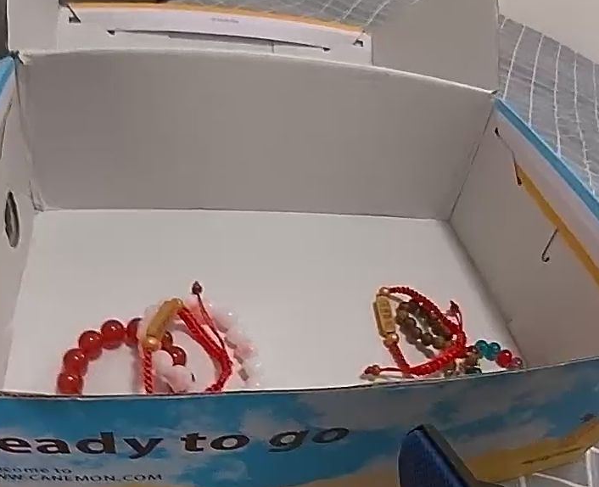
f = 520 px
Question: When you look at this photo, can you tell me which of the two, the surface at (x=252, y=129) or the box @ (x=157, y=459), is positioned farther away from the camera that took it?
Answer: The surface at (x=252, y=129).

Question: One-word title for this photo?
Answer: Bracelets

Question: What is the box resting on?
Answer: A grey cloth with white lines

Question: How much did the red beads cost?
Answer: The photo can't show what they cost.

Question: Given the surface at (x=479, y=326) and the surface at (x=94, y=81), return the one closer to the camera.
Answer: The surface at (x=94, y=81).

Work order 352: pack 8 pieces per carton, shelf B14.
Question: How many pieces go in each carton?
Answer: The work order says 8 pieces per carton.

